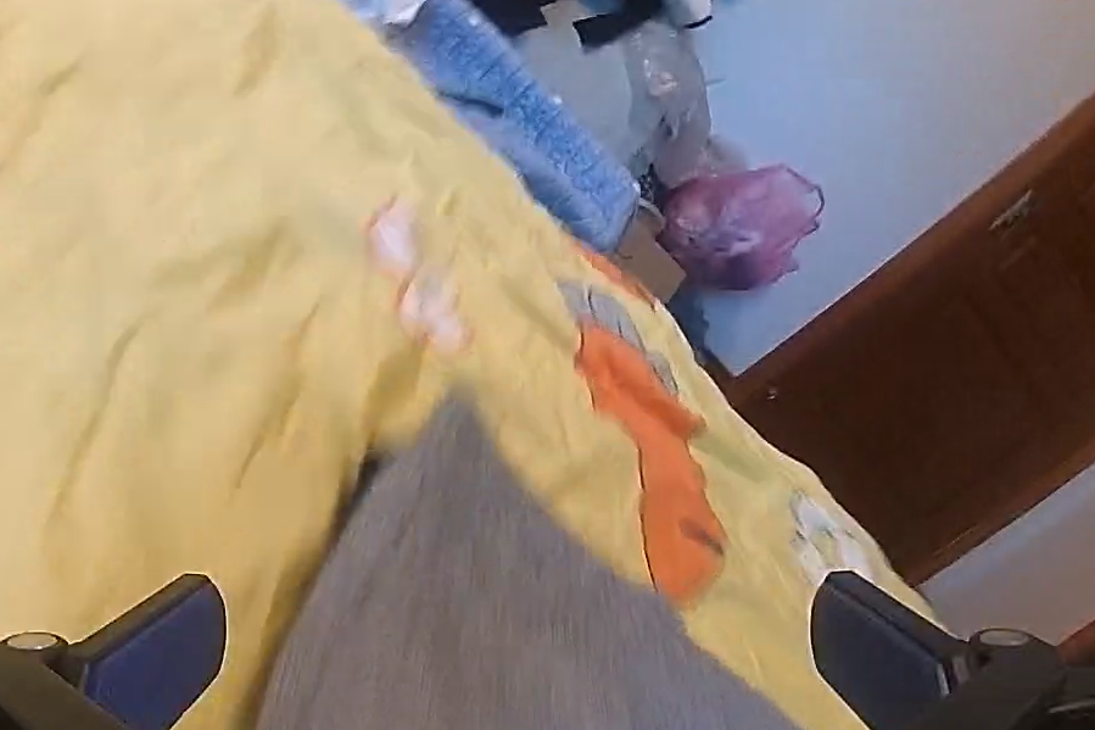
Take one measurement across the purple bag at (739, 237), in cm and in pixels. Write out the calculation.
Real span ≈ 27.4 cm
Edge pixels: (738, 166), (741, 291)
Apparent span = √((741 - 738)² + (291 - 166)²) = 125 px
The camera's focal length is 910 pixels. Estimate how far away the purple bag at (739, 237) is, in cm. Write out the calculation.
Distance = focal length · real span / apparent span = 910 · 27.4 / 125 = 199.5 cm
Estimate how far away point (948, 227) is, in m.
2.057
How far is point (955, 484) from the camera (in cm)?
234.3
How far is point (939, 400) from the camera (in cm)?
224.3
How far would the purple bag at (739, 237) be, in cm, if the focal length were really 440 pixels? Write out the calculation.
Distance = focal length · real span / apparent span = 440 · 27.4 / 125 = 96.4 cm
